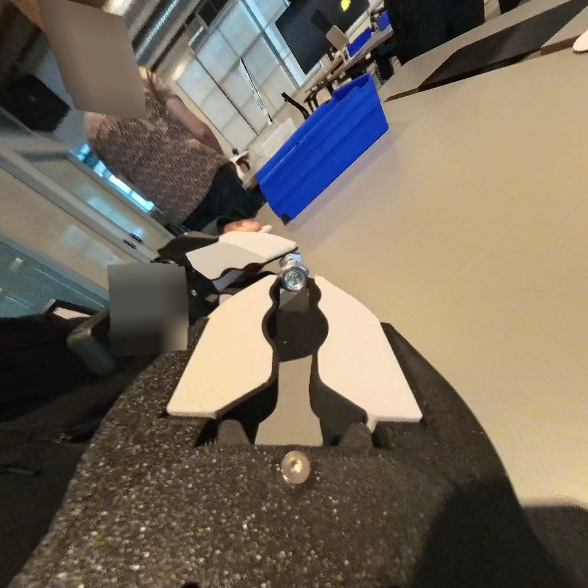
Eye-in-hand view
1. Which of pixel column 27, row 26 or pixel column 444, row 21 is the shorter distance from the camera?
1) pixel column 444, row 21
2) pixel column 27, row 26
1)
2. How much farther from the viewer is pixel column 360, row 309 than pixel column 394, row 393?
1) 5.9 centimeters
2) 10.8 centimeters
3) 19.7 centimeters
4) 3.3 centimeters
4)
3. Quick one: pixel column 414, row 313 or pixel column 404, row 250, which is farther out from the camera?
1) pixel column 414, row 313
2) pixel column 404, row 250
2)
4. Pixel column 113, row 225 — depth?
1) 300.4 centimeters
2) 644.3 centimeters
1)
